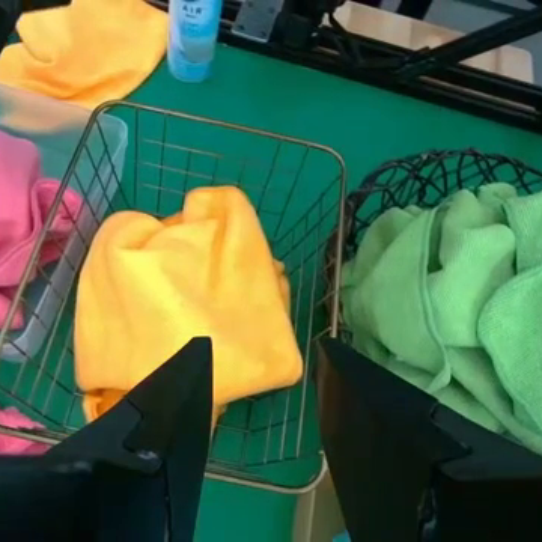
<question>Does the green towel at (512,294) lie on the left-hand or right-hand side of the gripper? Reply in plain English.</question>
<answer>I'm going with right.</answer>
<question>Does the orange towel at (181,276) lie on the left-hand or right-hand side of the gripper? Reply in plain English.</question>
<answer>I'm going with left.</answer>
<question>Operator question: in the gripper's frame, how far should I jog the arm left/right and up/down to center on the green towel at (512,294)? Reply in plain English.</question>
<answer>Shift 19.9 centimeters right and 6.9 centimeters down.</answer>
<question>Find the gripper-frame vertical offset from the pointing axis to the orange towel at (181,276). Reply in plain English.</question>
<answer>The gripper should go 7.1 centimeters down.</answer>
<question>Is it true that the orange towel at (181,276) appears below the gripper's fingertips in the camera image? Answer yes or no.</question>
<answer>No.</answer>
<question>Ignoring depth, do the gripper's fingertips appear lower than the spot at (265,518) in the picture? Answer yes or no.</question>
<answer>No.</answer>
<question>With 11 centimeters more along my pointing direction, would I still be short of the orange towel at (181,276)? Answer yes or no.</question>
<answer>yes</answer>
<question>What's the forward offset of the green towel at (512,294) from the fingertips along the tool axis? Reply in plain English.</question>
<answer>About 21.0 centimeters, forward only.</answer>
